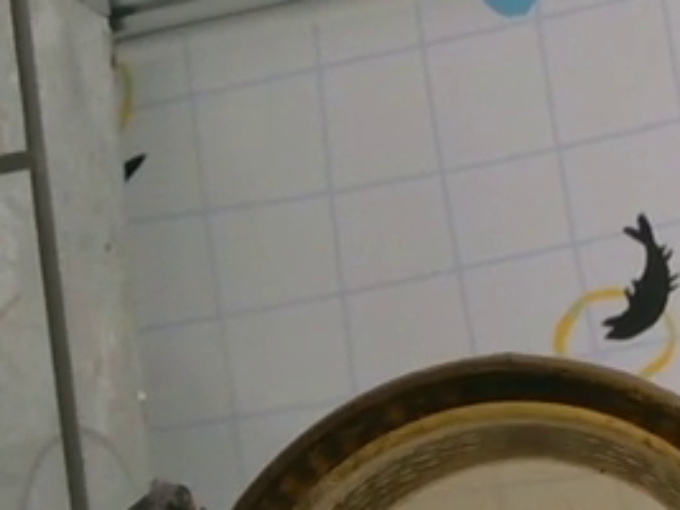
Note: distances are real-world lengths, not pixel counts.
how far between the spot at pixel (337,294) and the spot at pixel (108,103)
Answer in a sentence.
The 3D distance between the spot at pixel (337,294) and the spot at pixel (108,103) comes to 196 mm.

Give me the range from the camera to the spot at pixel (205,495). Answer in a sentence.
The depth of the spot at pixel (205,495) is 715 mm.

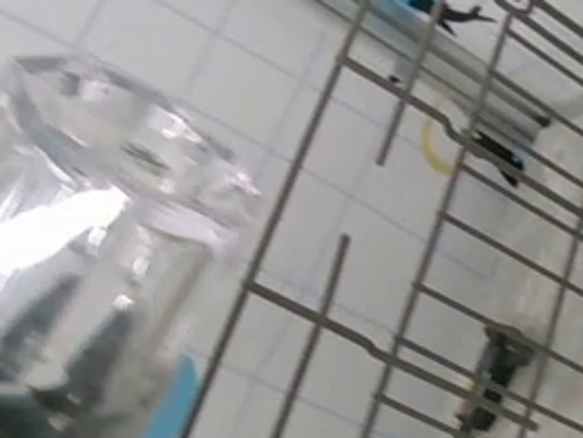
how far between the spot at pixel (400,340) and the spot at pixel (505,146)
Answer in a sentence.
The 3D distance between the spot at pixel (400,340) and the spot at pixel (505,146) comes to 456 mm.

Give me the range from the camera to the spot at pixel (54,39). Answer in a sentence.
The depth of the spot at pixel (54,39) is 706 mm.

